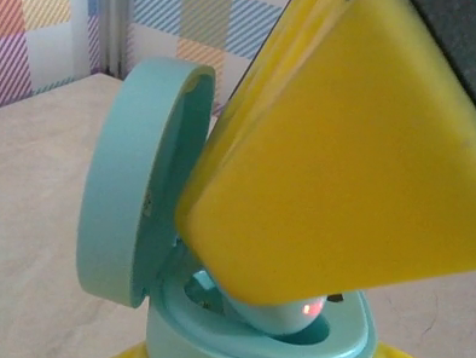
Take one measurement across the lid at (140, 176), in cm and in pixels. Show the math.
True span ≈ 3.7 cm
Edge pixels: (104, 298), (175, 61)
Apparent span = sqrt((175 - 104)^2 + (298 - 61)^2) = 247 px
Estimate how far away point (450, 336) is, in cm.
42.7
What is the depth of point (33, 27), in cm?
66.6
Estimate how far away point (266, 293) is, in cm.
6.2
